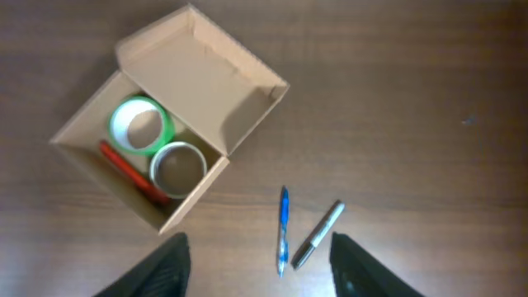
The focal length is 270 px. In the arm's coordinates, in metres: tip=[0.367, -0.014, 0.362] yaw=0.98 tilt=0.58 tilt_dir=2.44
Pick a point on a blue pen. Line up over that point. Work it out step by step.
Blue pen: pixel (285, 197)
Spot straight below the gripper: (247, 200)
Gap right in the image ≈ 0.062 m
Gap up in the image ≈ 0.006 m
Image right, in the arm's axes = (cos(yaw), sin(yaw)) = (cos(0.98), sin(0.98)) = (0.557, 0.830)
Image up, in the arm's axes = (-sin(yaw), cos(yaw)) = (-0.830, 0.557)
Move = gap right · image right + gap up · image up = 0.062 · (0.557, 0.830) + 0.006 · (-0.830, 0.557) = (0.030, 0.055) m
Target = tip + move = (0.367, -0.014) + (0.030, 0.055) = (0.397, 0.041) m
Distance to move = √(0.030² + 0.055²) = 0.063 m
Lined up already (within 0.02 m)? 0.063 ≥ 0.02, so no
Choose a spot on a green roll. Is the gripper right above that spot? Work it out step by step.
Green roll: pixel (142, 130)
Spot straight below the gripper: (247, 200)
Gap right in the image ≈ -0.186 m
Gap up in the image ≈ 0.119 m
Image right, in the arm's axes = (cos(yaw), sin(yaw)) = (cos(0.98), sin(0.98)) = (0.557, 0.830)
Image up, in the arm's axes = (-sin(yaw), cos(yaw)) = (-0.830, 0.557)
Move = gap right · image right + gap up · image up = -0.186 · (0.557, 0.830) + 0.119 · (-0.830, 0.557) = (-0.202, -0.088) m
Target = tip + move = (0.367, -0.014) + (-0.202, -0.088) = (0.165, -0.102) m
Distance to move = √((-0.202)² + (-0.088)²) = 0.220 m
Lined up (within 0.02 m)? 0.220 ≥ 0.02, so no
